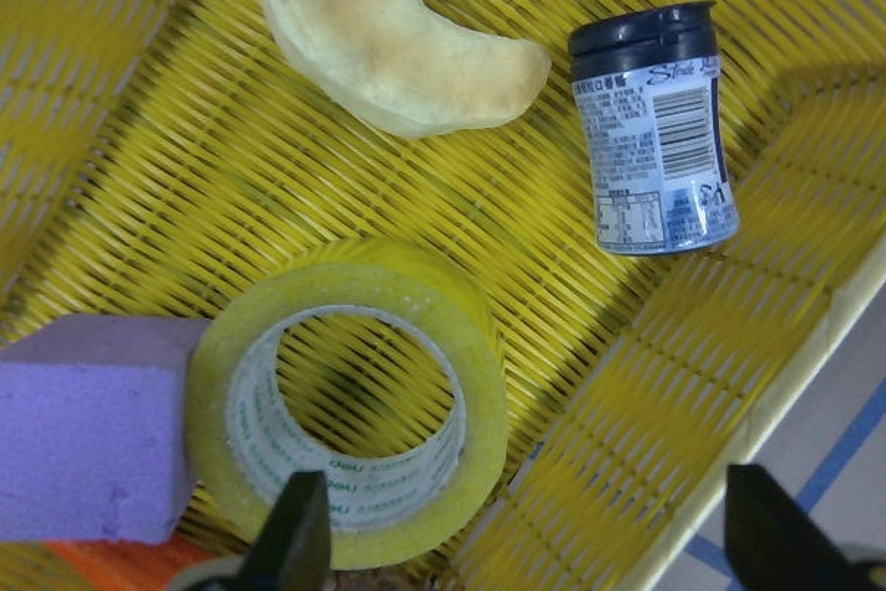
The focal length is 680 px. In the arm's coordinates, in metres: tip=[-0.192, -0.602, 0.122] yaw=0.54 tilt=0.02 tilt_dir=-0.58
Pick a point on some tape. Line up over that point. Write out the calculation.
Tape: at (396, 506)
Where the gripper would land: (508, 391)
Offset right in the image ≈ -0.040 m
Offset up in the image ≈ -0.045 m
Image right, in the arm's axes = (cos(yaw), sin(yaw)) = (cos(0.54), sin(0.54)) = (0.858, 0.514)
Image up, in the arm's axes = (-sin(yaw), cos(yaw)) = (-0.514, 0.858)
Move = offset right × image right + offset up × image up = -0.040 × (0.858, 0.514) + (-0.045) × (-0.514, 0.858) = (-0.011, -0.059) m
Goal = tip + move = (-0.192, -0.602) + (-0.011, -0.059) = (-0.203, -0.661) m
Length of the move = √((-0.011)² + (-0.059)²) = 0.060 m
Lined up before moving (within 0.02 m)? 0.060 ≥ 0.02, so no
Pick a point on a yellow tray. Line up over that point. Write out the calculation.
Yellow tray: at (173, 164)
Where the gripper would land: (508, 391)
Offset right in the image ≈ -0.126 m
Offset up in the image ≈ 0.076 m
Image right, in the arm's axes = (cos(yaw), sin(yaw)) = (cos(0.54), sin(0.54)) = (0.858, 0.514)
Image up, in the arm's axes = (-sin(yaw), cos(yaw)) = (-0.514, 0.858)
Move = offset right × image right + offset up × image up = -0.126 × (0.858, 0.514) + 0.076 × (-0.514, 0.858) = (-0.147, 0.000) m
Goal = tip + move = (-0.192, -0.602) + (-0.147, 0.000) = (-0.339, -0.602) m
Length of the move = √((-0.147)² + 0.000²) = 0.147 m
Lined up before moving (within 0.02 m)? 0.147 ≥ 0.02, so no
